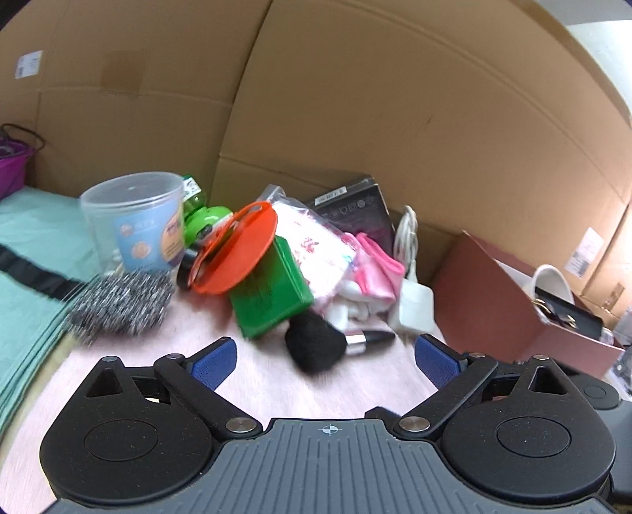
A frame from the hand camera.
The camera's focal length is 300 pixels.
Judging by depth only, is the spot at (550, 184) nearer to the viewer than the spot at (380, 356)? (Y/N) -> N.
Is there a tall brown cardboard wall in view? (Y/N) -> Y.
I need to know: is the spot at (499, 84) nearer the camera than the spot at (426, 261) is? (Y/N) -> Y.
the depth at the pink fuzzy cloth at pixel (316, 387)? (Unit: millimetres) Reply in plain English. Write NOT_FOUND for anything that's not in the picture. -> It's roughly 203 mm from the lens.
